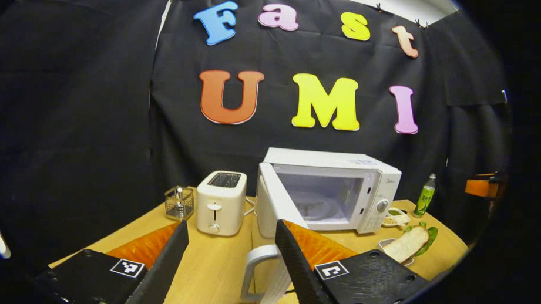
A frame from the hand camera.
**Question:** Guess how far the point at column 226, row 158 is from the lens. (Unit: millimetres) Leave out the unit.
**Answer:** 811

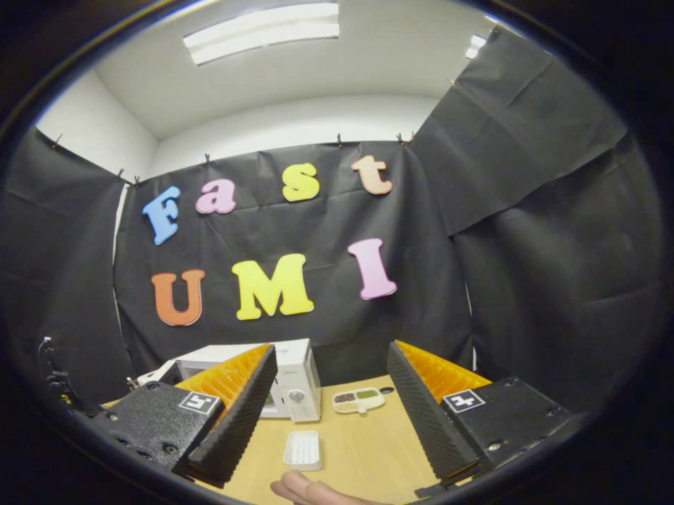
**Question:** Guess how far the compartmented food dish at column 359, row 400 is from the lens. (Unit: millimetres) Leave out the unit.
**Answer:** 572

